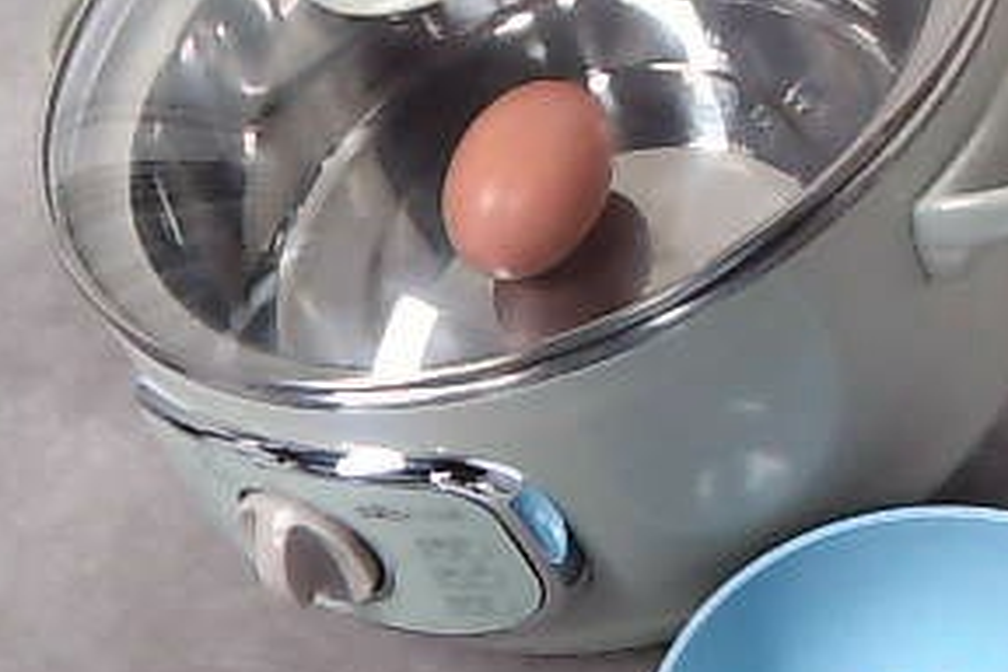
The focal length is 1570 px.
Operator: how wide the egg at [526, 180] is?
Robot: 4.4 centimetres
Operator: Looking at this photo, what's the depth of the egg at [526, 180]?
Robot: 41.3 centimetres
